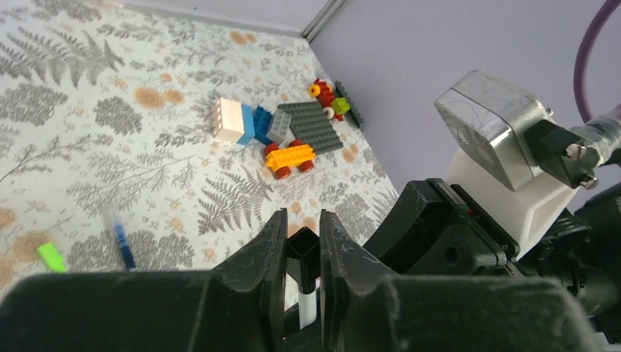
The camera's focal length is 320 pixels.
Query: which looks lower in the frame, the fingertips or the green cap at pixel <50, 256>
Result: the green cap at pixel <50, 256>
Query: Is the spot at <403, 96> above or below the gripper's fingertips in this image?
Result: above
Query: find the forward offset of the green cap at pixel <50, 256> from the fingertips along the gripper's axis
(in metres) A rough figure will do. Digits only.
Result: 0.06
